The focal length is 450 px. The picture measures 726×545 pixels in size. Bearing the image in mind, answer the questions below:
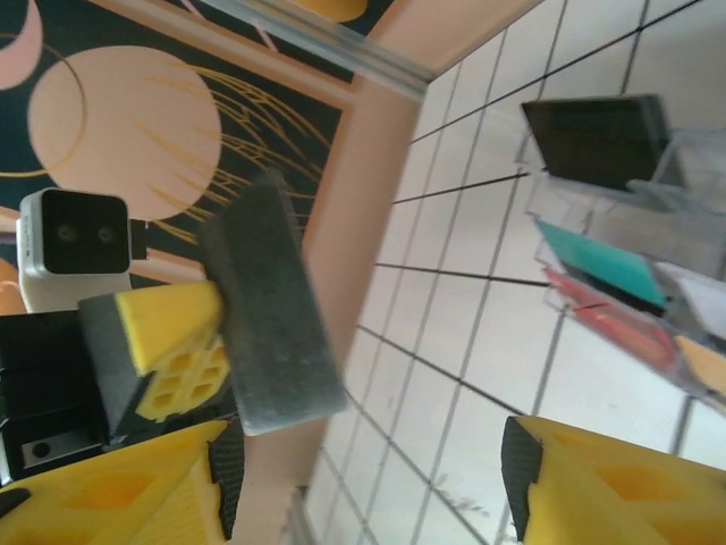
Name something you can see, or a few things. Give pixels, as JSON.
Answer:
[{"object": "clear divided tray", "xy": [635, 243]}]

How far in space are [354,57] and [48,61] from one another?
431mm

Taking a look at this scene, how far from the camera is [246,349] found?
0.163 metres

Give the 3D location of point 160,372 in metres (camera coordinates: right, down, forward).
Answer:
(-0.076, 0.036, 0.168)

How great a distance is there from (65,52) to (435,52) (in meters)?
0.523

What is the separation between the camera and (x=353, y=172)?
0.743 m

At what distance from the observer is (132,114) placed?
64.1 cm

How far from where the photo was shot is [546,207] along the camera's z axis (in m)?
0.372

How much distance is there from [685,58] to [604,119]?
15.8 centimetres

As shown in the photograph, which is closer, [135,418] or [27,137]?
[135,418]

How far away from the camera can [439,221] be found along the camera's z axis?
0.545m

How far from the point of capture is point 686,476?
6.4 centimetres

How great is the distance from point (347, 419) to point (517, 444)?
1.908 ft

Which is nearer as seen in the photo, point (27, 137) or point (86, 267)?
point (86, 267)

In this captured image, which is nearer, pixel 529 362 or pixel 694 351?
pixel 694 351

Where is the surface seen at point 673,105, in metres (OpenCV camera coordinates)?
(0.200, -0.111, 0.285)

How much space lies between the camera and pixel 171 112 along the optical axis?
657mm

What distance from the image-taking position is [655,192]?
18.0cm
